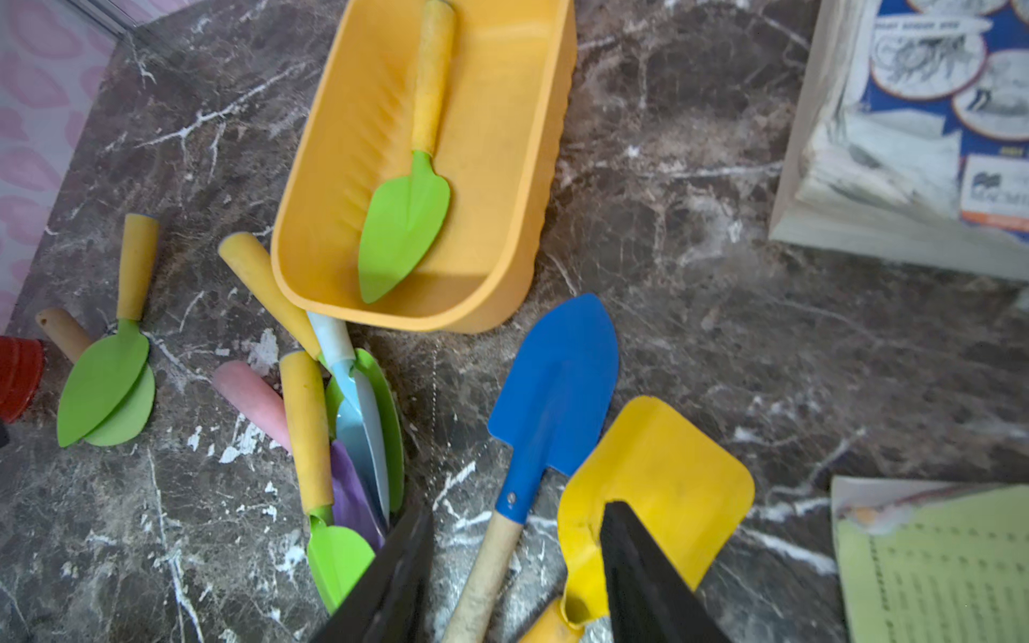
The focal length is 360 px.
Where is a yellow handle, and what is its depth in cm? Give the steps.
Pixel: (141, 226)
Edge pixels: (131, 319), (142, 215)
Span in the image = √((142 − 131)² + (319 − 215)²) = 105 px
True span ≈ 9.8 cm
Depth = focal length × true span / span in the image = 360 × 9.8 / 105 = 33.6 cm
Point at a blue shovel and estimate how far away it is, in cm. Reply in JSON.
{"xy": [548, 413], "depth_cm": 20.5}
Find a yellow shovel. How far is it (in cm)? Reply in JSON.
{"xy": [655, 465], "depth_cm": 17.3}
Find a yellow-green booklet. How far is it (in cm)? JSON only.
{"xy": [930, 541], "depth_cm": 14.6}
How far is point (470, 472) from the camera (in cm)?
21.9
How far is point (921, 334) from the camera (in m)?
0.163
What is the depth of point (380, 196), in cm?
27.7
